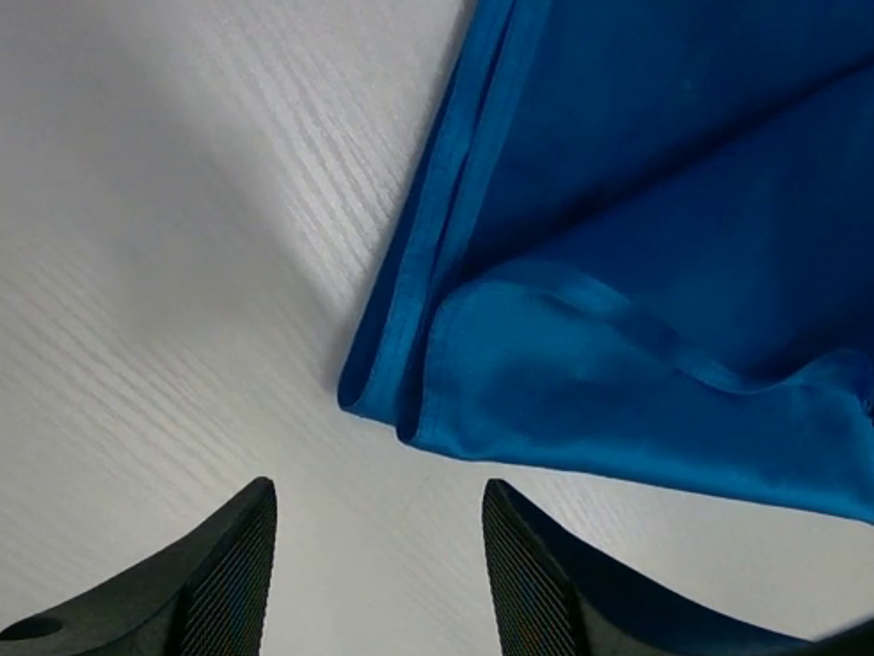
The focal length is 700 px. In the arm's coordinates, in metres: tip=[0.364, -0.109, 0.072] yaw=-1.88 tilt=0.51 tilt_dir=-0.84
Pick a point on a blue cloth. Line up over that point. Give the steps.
Blue cloth: pixel (672, 255)
Where the gripper would land: (321, 388)
Gap right in the image: about 0.108 m
Gap up in the image: about 0.034 m
Image right, in the arm's axes = (cos(yaw), sin(yaw)) = (cos(-1.88), sin(-1.88)) = (-0.304, -0.953)
Image up, in the arm's axes = (-sin(yaw), cos(yaw)) = (0.953, -0.304)
Move = gap right * image right + gap up * image up = 0.108 * (-0.304, -0.953) + 0.034 * (0.953, -0.304) = (0.000, -0.113) m
Target = tip + move = (0.364, -0.109) + (0.000, -0.113) = (0.364, -0.222) m
Distance to move = sqrt(0.000^2 + (-0.113)^2) = 0.113 m
Lined up before the move (within 0.02 m)? 0.113 >= 0.02, so no
